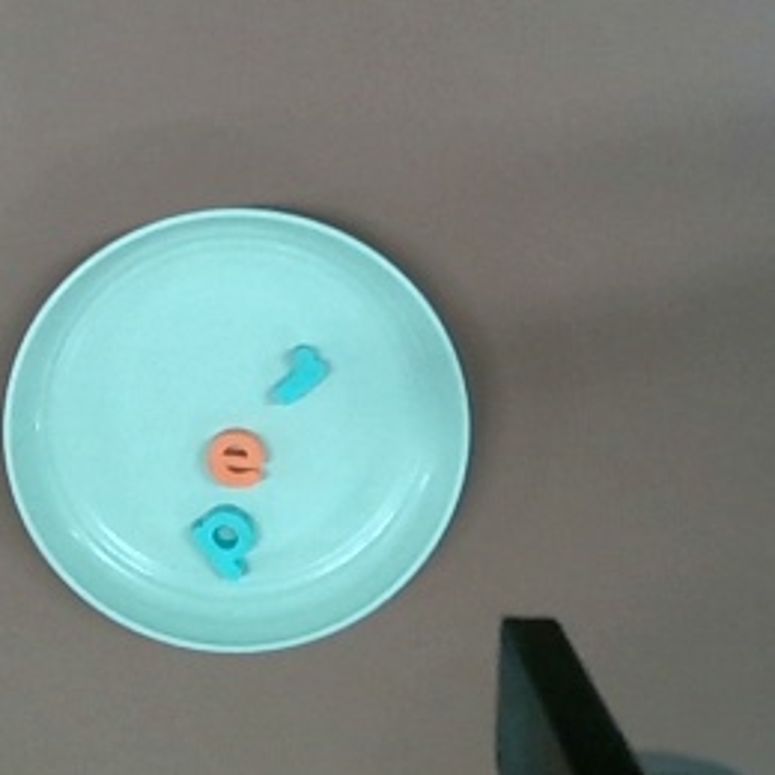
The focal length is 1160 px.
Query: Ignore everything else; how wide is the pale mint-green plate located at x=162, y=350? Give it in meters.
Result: 0.198
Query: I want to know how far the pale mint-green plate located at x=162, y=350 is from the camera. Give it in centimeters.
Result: 50.4
